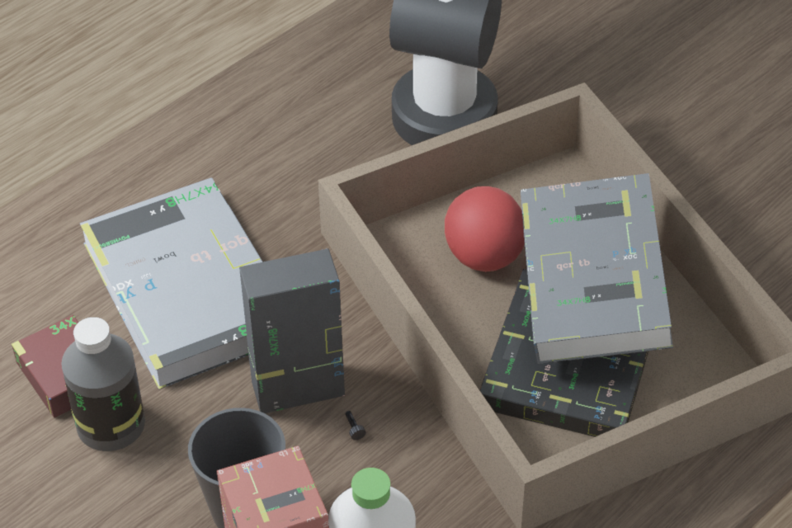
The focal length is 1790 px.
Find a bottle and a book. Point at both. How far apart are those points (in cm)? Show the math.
Bottle: pixel (103, 387), depth ≈ 154.4 cm
Book: pixel (595, 269), depth ≈ 162.8 cm
Gap in the image plane ≈ 44.4 cm
Depth gap = 162.8 - 154.4 = 8.4 cm
Straight-line distance = √(gap in the image plane² + depth gap²) = √(44.4² + 8.4²) = 45.2 cm
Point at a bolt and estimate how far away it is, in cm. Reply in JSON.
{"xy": [355, 429], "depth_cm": 160.9}
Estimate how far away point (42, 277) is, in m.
1.75
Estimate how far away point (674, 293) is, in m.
1.73
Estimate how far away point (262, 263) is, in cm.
154.4
